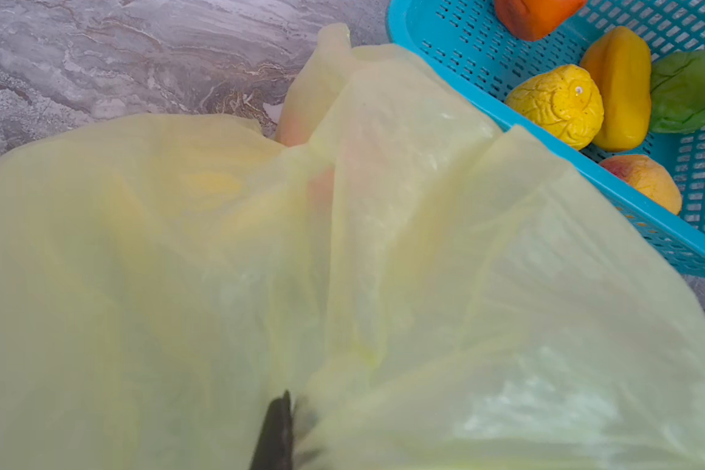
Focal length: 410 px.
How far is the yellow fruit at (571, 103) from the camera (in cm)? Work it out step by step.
Actual span ≈ 6.3 cm
Opposite edges: (531, 78), (601, 123)
Apparent span = √((601 − 531)² + (123 − 78)²) = 83 px
Depth = focal length × actual span / apparent span = 410 × 6.3 / 83 = 31.1 cm
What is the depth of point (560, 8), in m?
0.361
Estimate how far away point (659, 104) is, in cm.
38.2
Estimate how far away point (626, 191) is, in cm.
26.0
